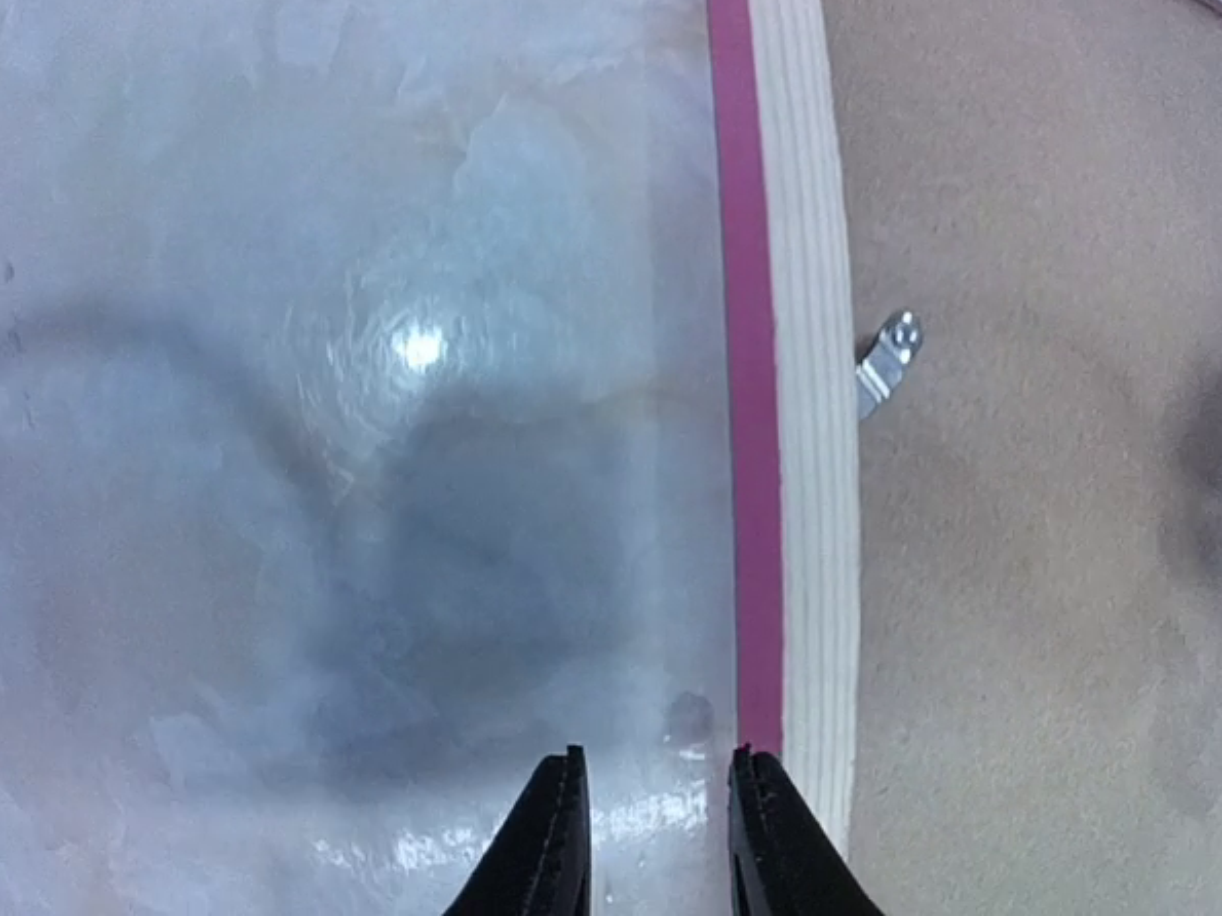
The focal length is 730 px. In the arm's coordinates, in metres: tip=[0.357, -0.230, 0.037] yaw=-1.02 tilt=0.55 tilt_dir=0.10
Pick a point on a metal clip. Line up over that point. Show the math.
Metal clip: at (882, 370)
Spot straight below the gripper: (616, 718)
Gap right in the picture: about 0.052 m
Gap up in the picture: about 0.061 m
Picture right, in the arm's axes = (cos(yaw), sin(yaw)) = (cos(-1.02), sin(-1.02)) = (0.523, -0.852)
Picture up, in the arm's axes = (-sin(yaw), cos(yaw)) = (0.852, 0.523)
Move = gap right * picture right + gap up * picture up = 0.052 * (0.523, -0.852) + 0.061 * (0.852, 0.523) = (0.079, -0.012) m
Target = tip + move = (0.357, -0.230) + (0.079, -0.012) = (0.436, -0.242) m
Distance to move = sqrt(0.079^2 + (-0.012)^2) = 0.080 m
Lined up before the move (within 0.02 m)? 0.080 >= 0.02, so no
